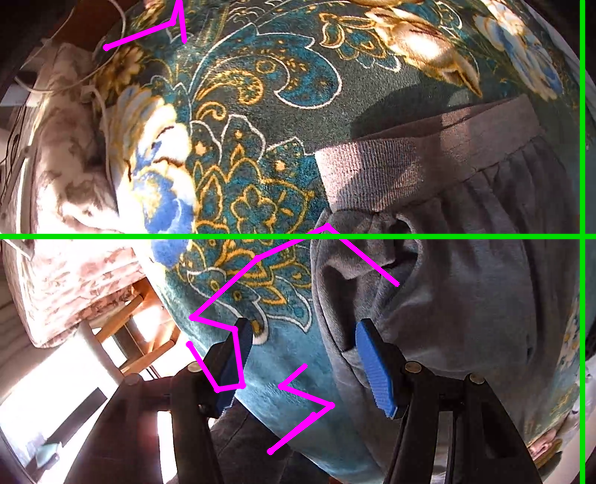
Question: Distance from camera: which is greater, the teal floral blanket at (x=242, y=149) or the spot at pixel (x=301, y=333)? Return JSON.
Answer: {"answer": "spot at pixel (x=301, y=333)"}

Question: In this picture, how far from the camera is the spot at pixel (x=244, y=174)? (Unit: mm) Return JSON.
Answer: {"answer_mm": 155}

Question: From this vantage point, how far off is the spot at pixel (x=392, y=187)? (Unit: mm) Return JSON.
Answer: {"answer_mm": 125}

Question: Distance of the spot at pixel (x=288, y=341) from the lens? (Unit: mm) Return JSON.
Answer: {"answer_mm": 183}

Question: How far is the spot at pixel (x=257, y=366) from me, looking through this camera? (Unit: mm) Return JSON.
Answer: {"answer_mm": 194}

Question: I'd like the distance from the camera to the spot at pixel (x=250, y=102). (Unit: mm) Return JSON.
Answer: {"answer_mm": 141}

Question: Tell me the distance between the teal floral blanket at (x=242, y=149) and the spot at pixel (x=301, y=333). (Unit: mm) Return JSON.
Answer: {"answer_mm": 150}

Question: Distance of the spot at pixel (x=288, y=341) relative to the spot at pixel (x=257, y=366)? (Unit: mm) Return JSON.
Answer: {"answer_mm": 45}

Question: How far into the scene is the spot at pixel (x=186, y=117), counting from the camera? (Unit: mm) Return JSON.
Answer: {"answer_mm": 144}

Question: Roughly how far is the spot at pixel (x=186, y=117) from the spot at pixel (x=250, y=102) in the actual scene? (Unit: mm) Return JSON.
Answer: {"answer_mm": 56}

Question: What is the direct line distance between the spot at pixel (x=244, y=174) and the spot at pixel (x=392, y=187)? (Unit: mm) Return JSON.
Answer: {"answer_mm": 102}

